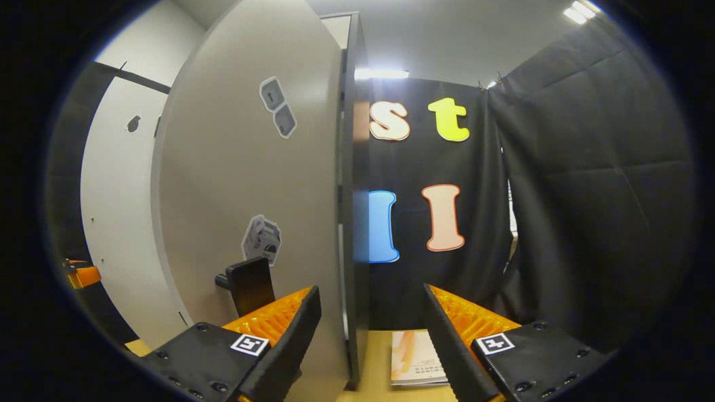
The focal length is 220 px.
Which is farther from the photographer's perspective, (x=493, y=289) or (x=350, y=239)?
(x=493, y=289)

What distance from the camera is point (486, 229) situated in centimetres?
83.9

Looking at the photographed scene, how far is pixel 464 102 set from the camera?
0.884m

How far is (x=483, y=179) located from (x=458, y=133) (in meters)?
0.267

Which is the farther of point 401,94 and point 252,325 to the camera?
point 401,94

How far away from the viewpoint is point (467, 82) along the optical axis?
37.66 inches

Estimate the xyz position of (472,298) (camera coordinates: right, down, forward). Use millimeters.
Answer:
(549, 540, 835)

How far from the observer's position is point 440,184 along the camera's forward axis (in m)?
0.846

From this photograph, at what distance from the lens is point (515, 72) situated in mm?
574

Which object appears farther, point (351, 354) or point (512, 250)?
point (512, 250)

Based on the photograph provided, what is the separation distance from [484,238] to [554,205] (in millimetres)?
395

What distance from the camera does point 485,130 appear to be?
2.804ft

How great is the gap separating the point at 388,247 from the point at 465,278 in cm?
44.4

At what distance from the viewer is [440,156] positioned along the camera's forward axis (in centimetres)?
85.4

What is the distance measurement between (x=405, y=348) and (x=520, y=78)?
123.7 cm

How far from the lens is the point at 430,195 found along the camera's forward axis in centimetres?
83.9

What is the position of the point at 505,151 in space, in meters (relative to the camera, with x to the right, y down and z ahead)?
(0.674, -0.258, 0.792)
